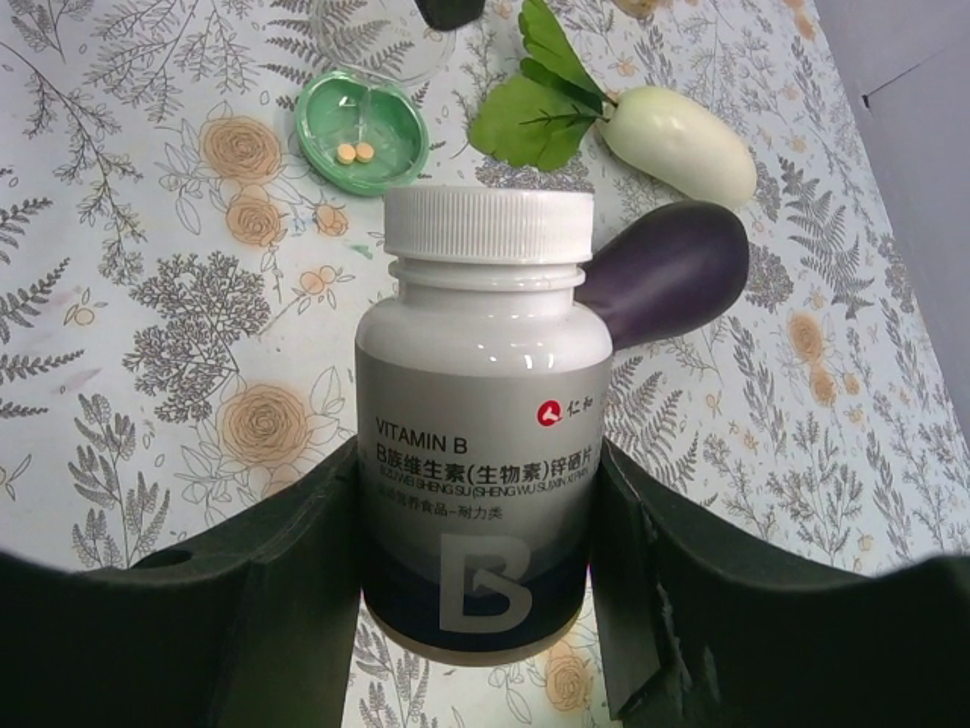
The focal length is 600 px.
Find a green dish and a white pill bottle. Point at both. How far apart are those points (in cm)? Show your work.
Green dish: pixel (341, 109), depth ≈ 33.2 cm
White pill bottle: pixel (482, 367), depth ≈ 9.7 cm
Difference in the image plane ≈ 16.6 cm
Depth difference = 33.2 - 9.7 = 23.5 cm
Total distance = sqrt(difference in the image plane^2 + depth difference^2) = sqrt(16.6^2 + 23.5^2) = 28.8 cm
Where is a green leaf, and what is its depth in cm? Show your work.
Position in the image: (526, 125)
Edges: (515, 166), (551, 89)
Apparent size = sqrt((551 - 515)^2 + (166 - 89)^2) = 85 px
Physical size ≈ 5.5 cm
Distance = focal length * physical size / apparent size = 600 * 5.5 / 85 = 38.8 cm
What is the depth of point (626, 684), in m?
0.10
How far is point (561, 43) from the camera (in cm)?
38.3
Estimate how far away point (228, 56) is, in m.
0.32
